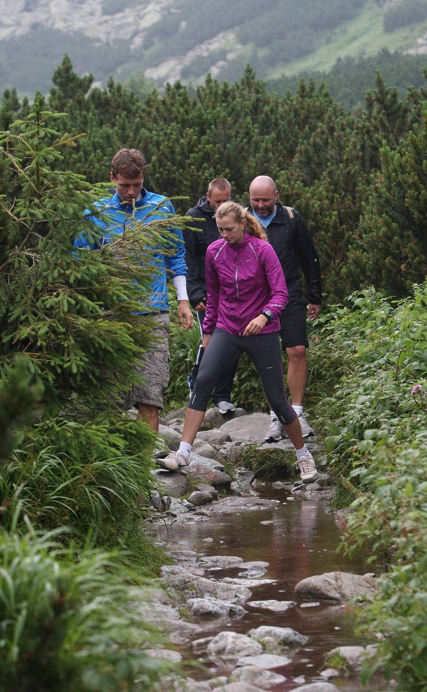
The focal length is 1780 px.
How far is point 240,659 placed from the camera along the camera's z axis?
7.55 metres

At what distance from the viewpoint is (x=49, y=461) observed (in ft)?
30.7

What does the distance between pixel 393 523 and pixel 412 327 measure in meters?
7.61

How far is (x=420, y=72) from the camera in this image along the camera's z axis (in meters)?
77.7

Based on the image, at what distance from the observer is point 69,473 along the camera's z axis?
9.47 meters

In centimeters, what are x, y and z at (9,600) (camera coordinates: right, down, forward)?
(-64, 80, 559)

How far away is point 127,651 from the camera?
5719 mm

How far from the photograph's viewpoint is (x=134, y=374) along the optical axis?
10.6m

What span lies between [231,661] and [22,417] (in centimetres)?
240

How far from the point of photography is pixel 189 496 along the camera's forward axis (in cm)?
1477

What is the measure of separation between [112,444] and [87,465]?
0.78 metres

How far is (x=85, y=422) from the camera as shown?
1034 cm

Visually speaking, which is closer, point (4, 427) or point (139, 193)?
point (4, 427)

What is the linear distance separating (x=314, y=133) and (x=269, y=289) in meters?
14.4

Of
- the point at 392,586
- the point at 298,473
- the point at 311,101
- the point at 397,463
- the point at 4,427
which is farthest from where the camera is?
the point at 311,101

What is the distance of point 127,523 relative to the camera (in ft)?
32.8

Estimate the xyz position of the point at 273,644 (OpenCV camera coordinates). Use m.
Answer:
(0.26, 1.32, 7.90)

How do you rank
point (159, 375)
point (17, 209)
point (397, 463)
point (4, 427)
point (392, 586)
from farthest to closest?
point (159, 375) → point (17, 209) → point (397, 463) → point (392, 586) → point (4, 427)

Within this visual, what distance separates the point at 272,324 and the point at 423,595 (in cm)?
803

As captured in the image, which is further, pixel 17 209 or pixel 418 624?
pixel 17 209

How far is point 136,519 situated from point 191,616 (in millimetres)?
1373

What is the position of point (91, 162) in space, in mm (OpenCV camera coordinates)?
(-2014, -3023, 29437)

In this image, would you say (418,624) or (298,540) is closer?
(418,624)
